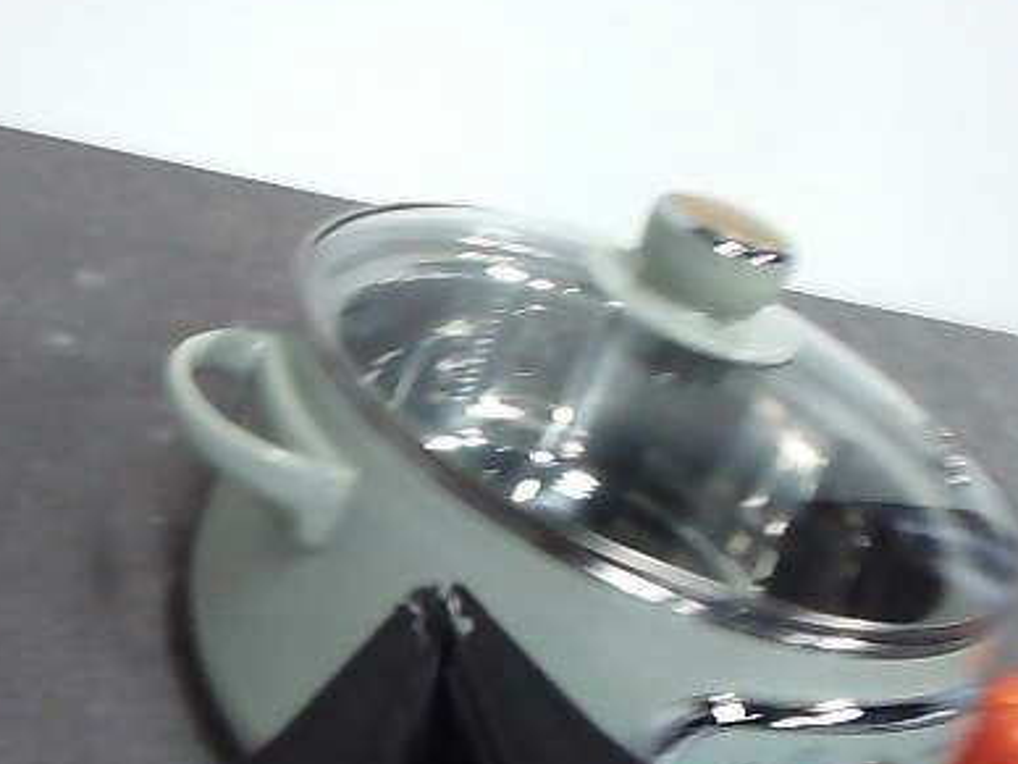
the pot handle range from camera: 30.3 cm
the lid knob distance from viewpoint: 33.9 cm
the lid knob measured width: 4.2 cm
